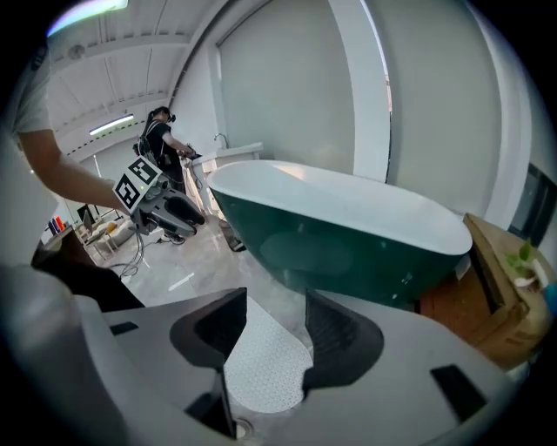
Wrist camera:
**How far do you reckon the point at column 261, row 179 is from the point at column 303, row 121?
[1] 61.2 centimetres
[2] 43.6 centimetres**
[1]

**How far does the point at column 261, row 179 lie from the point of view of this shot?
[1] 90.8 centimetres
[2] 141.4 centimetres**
[1]

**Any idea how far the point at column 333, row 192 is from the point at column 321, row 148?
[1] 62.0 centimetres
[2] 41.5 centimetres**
[2]

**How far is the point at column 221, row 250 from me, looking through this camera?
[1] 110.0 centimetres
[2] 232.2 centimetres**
[1]

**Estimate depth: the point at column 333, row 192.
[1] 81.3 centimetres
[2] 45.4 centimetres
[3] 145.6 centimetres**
[1]

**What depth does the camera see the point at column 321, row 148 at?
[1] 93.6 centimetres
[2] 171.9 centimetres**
[1]

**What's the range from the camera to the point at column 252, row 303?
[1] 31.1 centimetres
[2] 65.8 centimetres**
[2]

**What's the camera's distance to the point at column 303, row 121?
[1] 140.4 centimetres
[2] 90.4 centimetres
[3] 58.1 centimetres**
[2]

